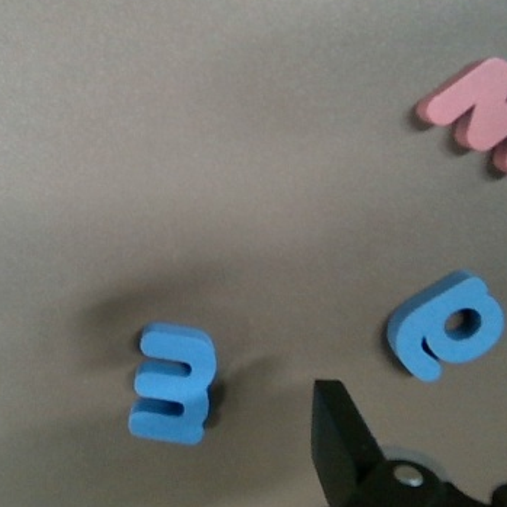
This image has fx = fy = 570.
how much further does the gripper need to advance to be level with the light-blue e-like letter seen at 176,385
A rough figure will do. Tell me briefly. Roughly 0.01 m ahead of the tips.
